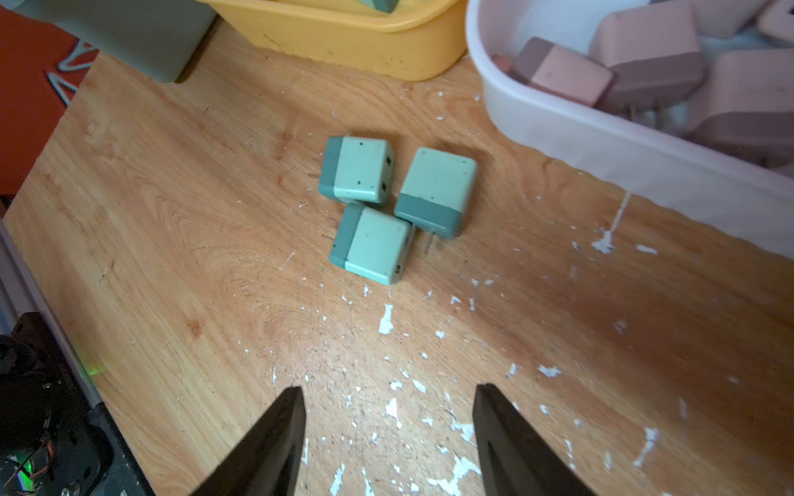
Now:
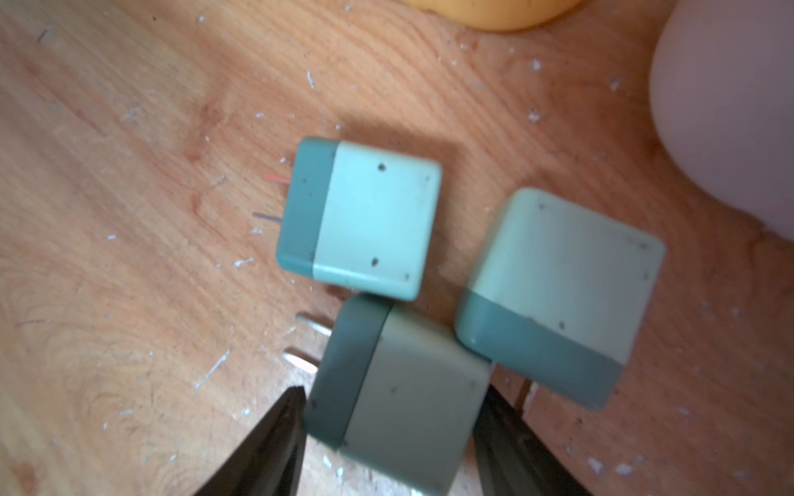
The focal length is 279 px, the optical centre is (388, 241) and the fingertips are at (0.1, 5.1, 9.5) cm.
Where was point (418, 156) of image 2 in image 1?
[378, 138]
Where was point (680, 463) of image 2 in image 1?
[515, 275]
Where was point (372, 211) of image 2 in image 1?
[357, 162]
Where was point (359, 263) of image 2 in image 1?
[352, 184]
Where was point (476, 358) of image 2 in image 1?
[403, 221]
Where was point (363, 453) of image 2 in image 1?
[354, 263]
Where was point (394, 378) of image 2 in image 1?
[367, 230]
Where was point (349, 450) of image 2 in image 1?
[349, 262]
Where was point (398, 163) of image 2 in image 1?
[367, 141]
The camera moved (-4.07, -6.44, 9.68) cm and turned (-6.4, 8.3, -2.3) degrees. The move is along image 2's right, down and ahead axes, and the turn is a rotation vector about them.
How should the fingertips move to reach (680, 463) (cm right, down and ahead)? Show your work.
Match in image 1: (515, 275)
Lens distortion: small
With the camera's turn undone = (515, 275) rotated by (6.4, -8.3, 2.3) degrees = (467, 247)
Disparity in y = 247 - 463 = -216 px
Pixels from centre = 247 - 241 = 6 px
Depth = (focal length * move down - pixels from centre * move ahead) / disparity = (279 * (-6.44) - 6 * 9.68) / (-216) = (-1796.76 - 58.08) / (-216) = -1854.84 / (-216) = 8.6 cm
Right of the camera ≈ 9.1 cm
Down from the camera ≈ 6.4 cm
Offset = (right, down, depth) - fingertips = (9.1, 6.4, 8.6) - (0.1, 5.1, 9.5) = (9.0, 1.3, -0.9) cm
Between the fingers? no
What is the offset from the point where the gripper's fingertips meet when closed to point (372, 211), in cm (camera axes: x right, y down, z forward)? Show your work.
Match in image 1: (357, 162)
Lens distortion: small, but non-square pixels can throw off triangulation
Depth ≈ 8.2 cm
Right of the camera = (x - centre x) * depth / focal length = (372 - 388) * 8.2 / 279 = -0.5 cm
Down from the camera = (y - centre y) * depth / focal length = (211 - 241) * 8.2 / 279 = -0.9 cm
Offset = (right, down, depth) - fingertips = (-0.5, -0.9, 8.2) - (0.1, 5.1, 9.5) = (-0.6, -6.0, -1.3) cm
Between the fingers? no
